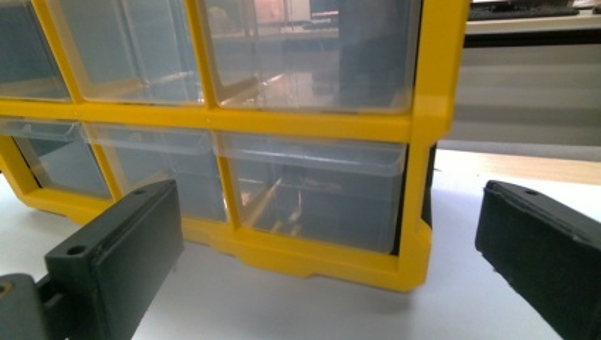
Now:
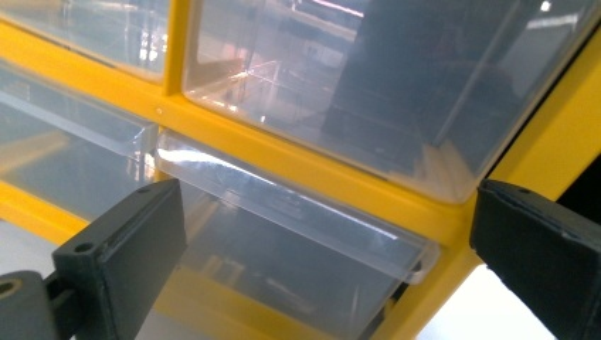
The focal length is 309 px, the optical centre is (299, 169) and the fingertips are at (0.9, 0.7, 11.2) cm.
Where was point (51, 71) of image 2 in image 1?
[147, 121]
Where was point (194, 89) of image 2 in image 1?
[225, 101]
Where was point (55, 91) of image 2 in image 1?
[153, 131]
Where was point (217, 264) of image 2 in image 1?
[280, 224]
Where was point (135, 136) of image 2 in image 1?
[199, 141]
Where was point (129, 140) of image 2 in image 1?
[198, 145]
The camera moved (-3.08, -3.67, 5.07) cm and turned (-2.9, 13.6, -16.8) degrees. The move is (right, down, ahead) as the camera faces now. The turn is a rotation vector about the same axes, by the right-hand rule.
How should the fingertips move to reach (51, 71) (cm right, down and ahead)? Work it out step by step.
Match in image 1: (147, 121)
Lens distortion: small
Corrected for the turn = (147, 121) rotated by (2.9, -13.6, 16.8) degrees = (68, 35)
Parallax in y = 35 − 71 = -36 px
Pixels from centre = 35 − 169 = -134 px
Depth = (focal length × move down − pixels from centre × move ahead) / parallax = (309 × (-3.67) − (-134) × 5.07) / (-36) = (-1134.03 − (-679.38)) / (-36) = -454.65 / (-36) = 12.6 cm
Right of the camera ≈ -10.3 cm
Down from the camera ≈ -4.0 cm
Offset = (right, down, depth) − fingertips = (-10.3, -4.0, 12.6) − (0.9, 0.7, 11.2) = (-11.2, -4.7, 1.4) cm
Between the fingers? no
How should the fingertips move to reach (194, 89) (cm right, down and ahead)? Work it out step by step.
Match in image 1: (225, 101)
Lens distortion: small
Corrected for the turn = (225, 101) rotated by (2.9, -13.6, 16.8) degrees = (169, 46)
Parallax in y = 46 − 89 = -43 px
Pixels from centre = 46 − 169 = -123 px
Depth = (focal length × move down − pixels from centre × move ahead) / parallax = (309 × (-3.67) − (-123) × 5.07) / (-43) = (-1134.03 − (-623.61)) / (-43) = -510.42 / (-43) = 11.9 cm
Right of the camera = (x − centre x) × depth / focal length = (194 − 299) × 11.9 / 309 = -4.0 cm
Down from the camera = (y − centre y) × depth / focal length = (89 − 169) × 11.9 / 309 = -3.1 cm
Offset = (right, down, depth) − fingertips = (-4.0, -3.1, 11.9) − (0.9, 0.7, 11.2) = (-4.9, -3.8, 0.7) cm
Between the fingers? no
